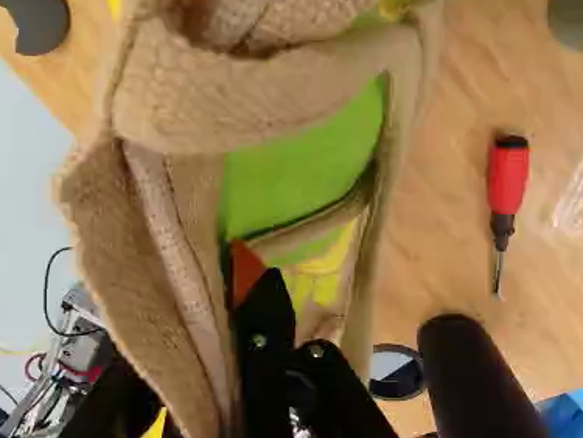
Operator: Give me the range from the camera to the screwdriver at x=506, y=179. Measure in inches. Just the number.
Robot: 13.6
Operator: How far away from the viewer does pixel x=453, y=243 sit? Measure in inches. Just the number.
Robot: 16.0
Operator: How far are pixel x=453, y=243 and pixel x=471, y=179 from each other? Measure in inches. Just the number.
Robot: 2.7
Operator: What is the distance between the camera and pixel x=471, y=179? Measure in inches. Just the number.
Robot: 14.6
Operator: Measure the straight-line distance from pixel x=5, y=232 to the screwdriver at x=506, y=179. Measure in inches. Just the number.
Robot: 63.5
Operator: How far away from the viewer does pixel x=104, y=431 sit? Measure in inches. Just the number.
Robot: 3.8
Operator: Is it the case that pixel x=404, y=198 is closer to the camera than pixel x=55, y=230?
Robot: Yep.
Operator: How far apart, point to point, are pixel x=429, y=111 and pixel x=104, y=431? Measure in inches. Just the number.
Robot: 13.2
